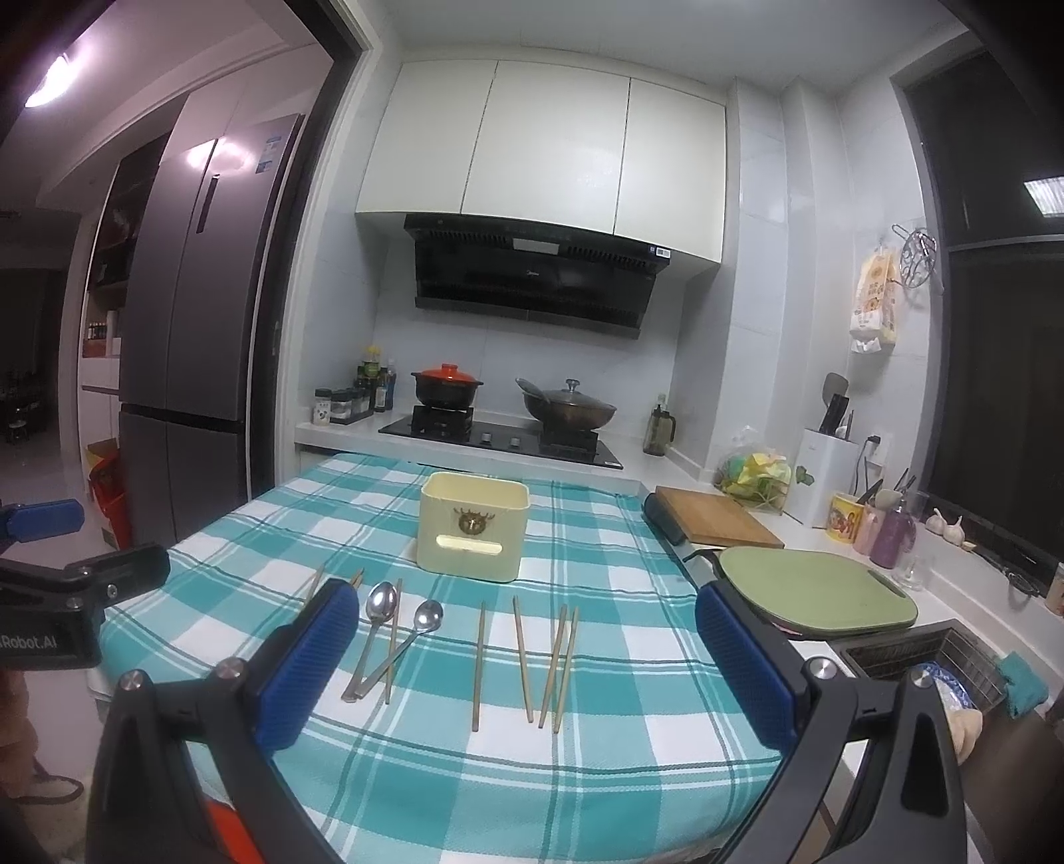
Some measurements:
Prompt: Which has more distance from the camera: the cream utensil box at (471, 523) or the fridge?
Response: It would be the fridge.

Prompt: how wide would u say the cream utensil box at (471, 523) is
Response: It measures about 155 mm.

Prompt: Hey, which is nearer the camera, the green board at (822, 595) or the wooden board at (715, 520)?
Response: The green board is in front.

